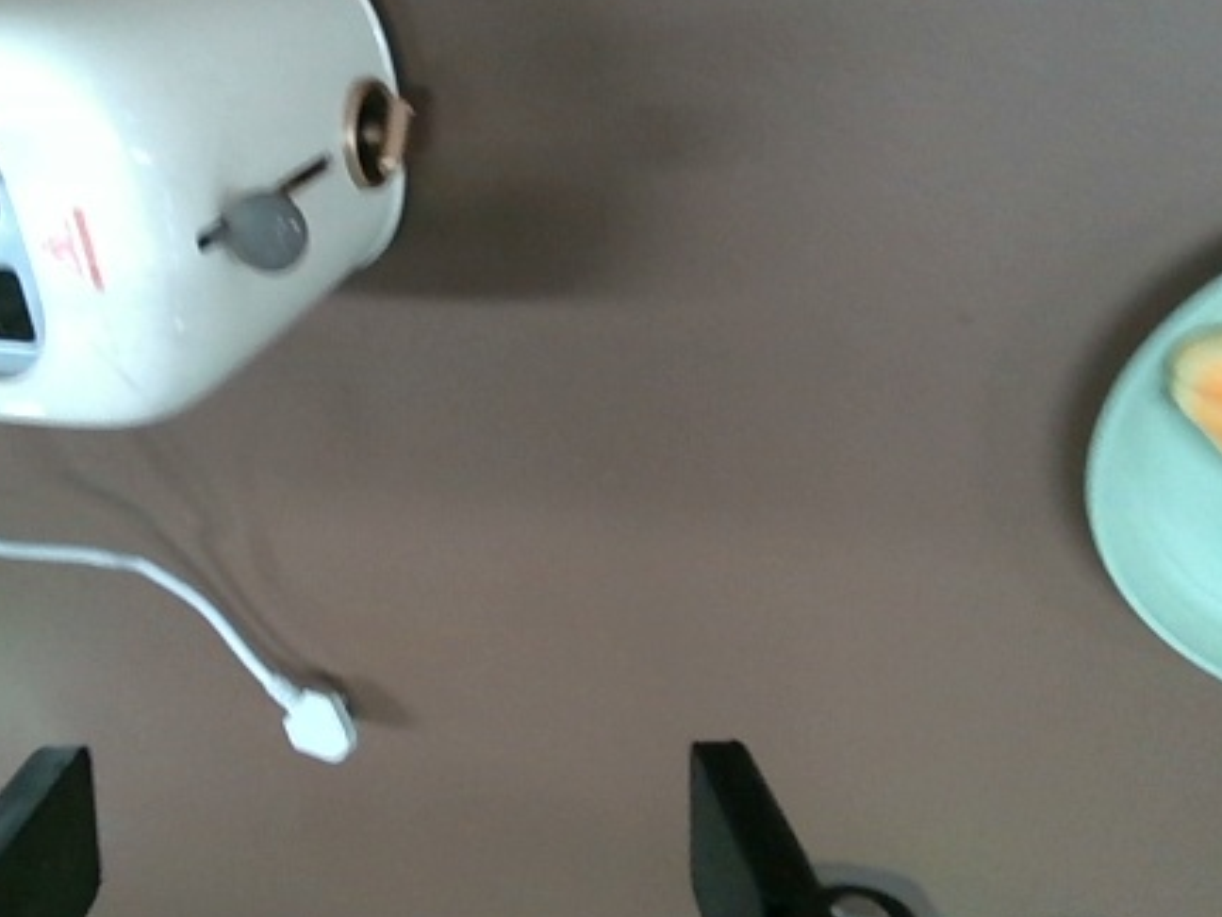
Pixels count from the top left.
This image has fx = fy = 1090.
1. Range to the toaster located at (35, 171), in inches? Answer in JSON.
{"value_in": 11.4}
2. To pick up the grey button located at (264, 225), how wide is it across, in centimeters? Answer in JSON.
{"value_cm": 2.4}
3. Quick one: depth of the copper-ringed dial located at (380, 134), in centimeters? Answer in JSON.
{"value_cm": 38.7}
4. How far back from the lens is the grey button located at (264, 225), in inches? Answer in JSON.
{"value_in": 11.7}
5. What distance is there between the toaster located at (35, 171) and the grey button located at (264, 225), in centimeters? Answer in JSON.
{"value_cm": 6.2}
